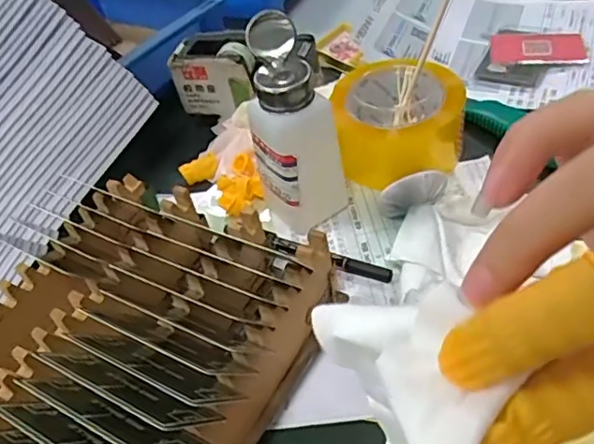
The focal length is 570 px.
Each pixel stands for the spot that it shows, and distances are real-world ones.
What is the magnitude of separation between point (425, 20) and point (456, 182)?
0.228 meters

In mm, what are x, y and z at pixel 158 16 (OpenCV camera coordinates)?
(-162, -241, 662)

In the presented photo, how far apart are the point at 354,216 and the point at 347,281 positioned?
65 millimetres

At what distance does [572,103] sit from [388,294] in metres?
0.252

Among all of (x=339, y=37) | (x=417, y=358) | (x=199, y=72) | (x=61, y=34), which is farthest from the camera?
(x=339, y=37)

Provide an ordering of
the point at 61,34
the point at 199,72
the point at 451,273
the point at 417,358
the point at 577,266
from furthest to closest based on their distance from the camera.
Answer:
the point at 199,72 > the point at 61,34 > the point at 451,273 > the point at 417,358 > the point at 577,266

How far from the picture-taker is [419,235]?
395 millimetres

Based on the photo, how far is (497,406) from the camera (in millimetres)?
145

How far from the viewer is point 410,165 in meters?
0.454

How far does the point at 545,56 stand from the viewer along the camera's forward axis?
0.537 metres

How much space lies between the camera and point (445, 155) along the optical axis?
1.529ft

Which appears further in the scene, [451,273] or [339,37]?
[339,37]

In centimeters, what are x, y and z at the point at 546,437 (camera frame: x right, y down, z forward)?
(6.2, 5.4, 14.3)

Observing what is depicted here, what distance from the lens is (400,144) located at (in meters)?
0.441

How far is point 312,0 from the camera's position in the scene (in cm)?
78.1

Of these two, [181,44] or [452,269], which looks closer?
[452,269]

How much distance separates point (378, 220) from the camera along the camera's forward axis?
1.451 feet

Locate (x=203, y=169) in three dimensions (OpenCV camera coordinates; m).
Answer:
(-0.083, -0.047, 0.502)

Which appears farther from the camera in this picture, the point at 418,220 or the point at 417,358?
the point at 418,220

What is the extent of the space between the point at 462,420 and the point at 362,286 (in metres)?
0.254

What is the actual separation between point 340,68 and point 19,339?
0.402m

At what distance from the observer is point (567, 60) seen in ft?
1.741

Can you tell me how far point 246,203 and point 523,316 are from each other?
13.88 inches
